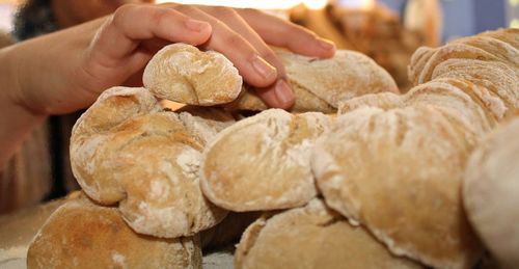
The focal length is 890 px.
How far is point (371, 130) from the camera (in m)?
0.421
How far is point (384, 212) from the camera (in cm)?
41.1
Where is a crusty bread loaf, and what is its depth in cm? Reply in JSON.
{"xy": [326, 81], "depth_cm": 59.9}
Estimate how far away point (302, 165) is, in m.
0.439
